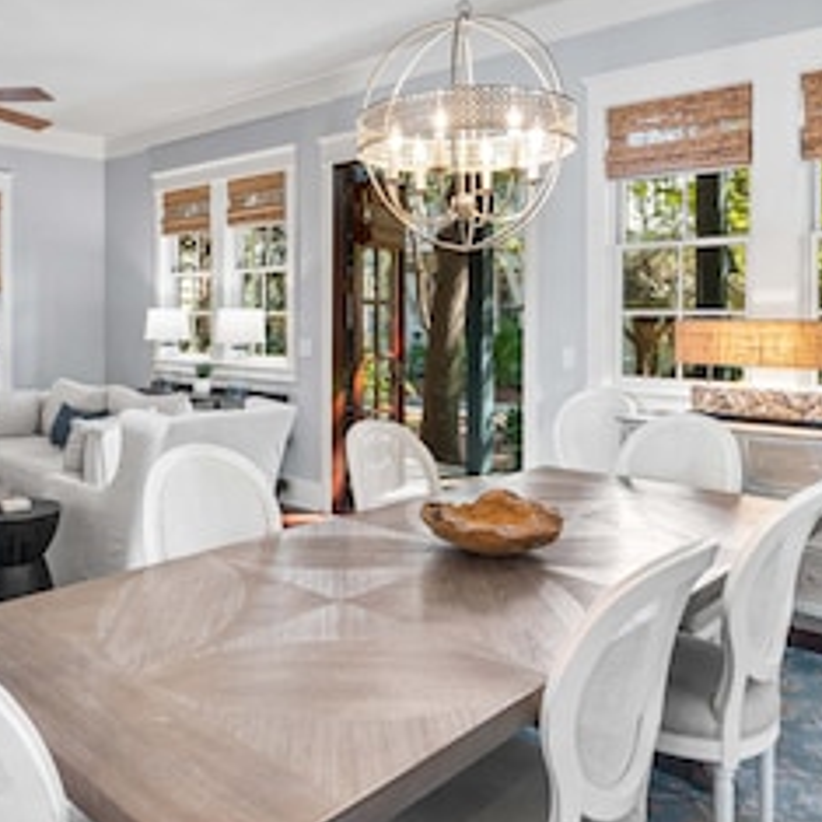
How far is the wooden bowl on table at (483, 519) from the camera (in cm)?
213.7
